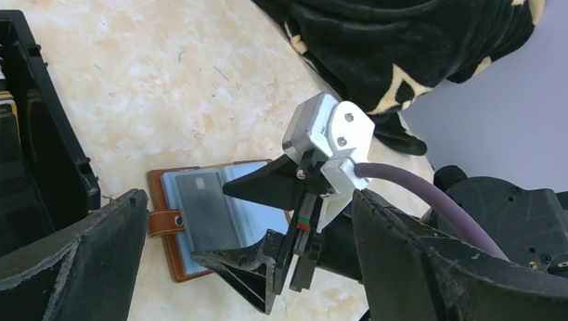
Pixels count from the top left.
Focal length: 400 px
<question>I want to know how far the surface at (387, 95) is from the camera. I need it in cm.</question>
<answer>Around 59.2 cm.</answer>
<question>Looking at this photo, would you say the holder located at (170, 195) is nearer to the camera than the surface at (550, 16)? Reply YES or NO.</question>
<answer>YES</answer>
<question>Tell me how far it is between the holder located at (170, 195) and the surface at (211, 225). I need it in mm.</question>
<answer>roughly 48 mm</answer>
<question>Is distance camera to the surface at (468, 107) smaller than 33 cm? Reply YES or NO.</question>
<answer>NO</answer>
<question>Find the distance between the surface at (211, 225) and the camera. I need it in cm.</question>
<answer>About 37.4 cm.</answer>
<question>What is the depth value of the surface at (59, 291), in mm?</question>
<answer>About 78 mm from the camera.</answer>
